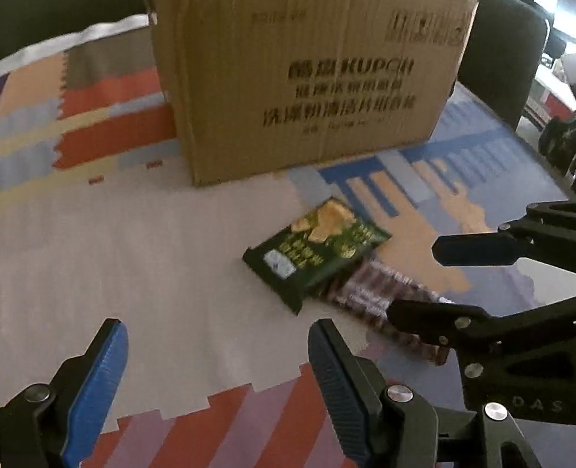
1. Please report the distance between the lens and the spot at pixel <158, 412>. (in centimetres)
16.0cm.
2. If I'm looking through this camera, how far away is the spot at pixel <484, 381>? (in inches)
3.9in.
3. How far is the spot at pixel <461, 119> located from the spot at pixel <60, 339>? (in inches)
17.3in.
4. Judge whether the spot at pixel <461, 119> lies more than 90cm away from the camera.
Nope.
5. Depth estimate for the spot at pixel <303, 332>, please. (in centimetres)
19.9cm.
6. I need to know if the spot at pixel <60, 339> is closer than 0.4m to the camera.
Yep.
